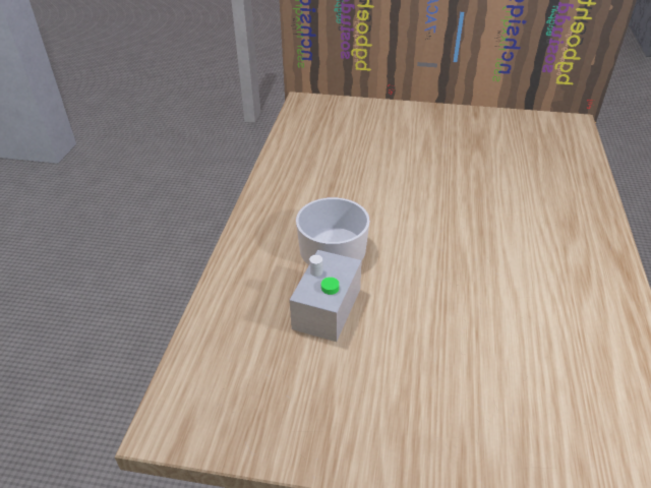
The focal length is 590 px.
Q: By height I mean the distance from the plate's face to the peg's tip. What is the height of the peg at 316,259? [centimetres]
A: 2.2 cm
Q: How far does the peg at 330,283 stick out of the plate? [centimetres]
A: 0.9 cm
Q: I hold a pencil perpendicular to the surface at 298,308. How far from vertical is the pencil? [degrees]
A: 90°
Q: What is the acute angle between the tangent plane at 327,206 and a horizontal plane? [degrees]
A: 87°
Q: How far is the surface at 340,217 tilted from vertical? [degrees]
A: 4°
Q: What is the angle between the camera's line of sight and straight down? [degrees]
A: 49°
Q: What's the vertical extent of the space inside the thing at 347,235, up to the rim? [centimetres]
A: 5.2 cm
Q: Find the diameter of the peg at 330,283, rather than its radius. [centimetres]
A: 2.2 cm
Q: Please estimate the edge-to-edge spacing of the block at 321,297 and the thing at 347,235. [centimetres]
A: 1.4 cm
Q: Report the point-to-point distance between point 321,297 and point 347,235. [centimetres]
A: 18.7 cm
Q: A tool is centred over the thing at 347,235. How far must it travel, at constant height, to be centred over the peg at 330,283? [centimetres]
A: 13.4 cm
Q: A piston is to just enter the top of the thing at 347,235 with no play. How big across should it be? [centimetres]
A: 9.6 cm
